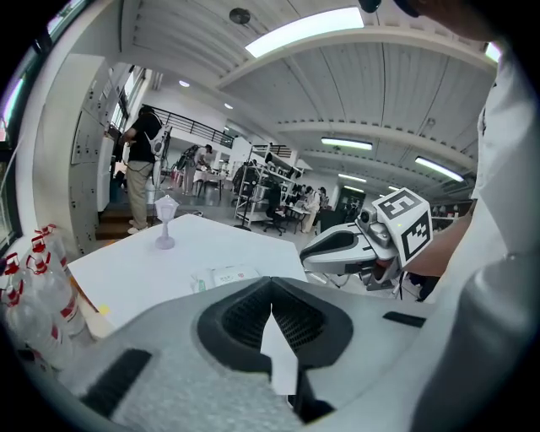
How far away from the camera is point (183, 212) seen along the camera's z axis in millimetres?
2142

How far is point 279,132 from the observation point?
359.2 centimetres

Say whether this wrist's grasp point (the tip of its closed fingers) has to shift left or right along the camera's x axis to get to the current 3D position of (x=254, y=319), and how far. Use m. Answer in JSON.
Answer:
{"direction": "left", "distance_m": 0.019}

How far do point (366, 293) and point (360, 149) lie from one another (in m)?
3.674

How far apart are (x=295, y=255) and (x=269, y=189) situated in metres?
2.885

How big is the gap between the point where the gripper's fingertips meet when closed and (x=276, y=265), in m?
0.430

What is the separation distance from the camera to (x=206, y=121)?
16.774 feet

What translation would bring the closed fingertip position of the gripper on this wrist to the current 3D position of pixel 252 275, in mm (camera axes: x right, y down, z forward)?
(-57, 125, 238)

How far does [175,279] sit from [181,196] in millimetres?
3506

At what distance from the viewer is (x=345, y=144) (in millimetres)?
2456

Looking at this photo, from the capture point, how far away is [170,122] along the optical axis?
4.166 metres

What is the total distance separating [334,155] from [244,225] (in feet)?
12.546

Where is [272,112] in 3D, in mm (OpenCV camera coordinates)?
(86, -2556, 2693)

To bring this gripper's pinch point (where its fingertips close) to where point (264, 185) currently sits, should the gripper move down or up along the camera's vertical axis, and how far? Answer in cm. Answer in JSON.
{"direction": "up", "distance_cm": 81.3}

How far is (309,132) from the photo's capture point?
9.888ft

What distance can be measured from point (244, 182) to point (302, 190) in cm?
210.3

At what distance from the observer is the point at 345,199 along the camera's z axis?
456.9 centimetres

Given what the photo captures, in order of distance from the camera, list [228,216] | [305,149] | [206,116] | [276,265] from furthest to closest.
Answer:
[206,116] → [305,149] → [228,216] → [276,265]

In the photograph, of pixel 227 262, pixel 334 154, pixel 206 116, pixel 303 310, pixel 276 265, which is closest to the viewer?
pixel 303 310

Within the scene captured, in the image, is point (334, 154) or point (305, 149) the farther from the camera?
point (305, 149)

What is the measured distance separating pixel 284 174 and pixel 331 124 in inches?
73.82

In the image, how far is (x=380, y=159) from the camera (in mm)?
3028

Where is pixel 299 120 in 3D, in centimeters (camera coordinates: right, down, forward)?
(76.9, -238.8, 274.8)

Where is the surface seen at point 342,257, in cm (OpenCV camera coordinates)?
(9.8, 5.8, 15.2)

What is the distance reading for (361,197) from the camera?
14.190 feet

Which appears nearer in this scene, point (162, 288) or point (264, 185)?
point (162, 288)

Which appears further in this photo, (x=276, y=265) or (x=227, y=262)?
(x=276, y=265)
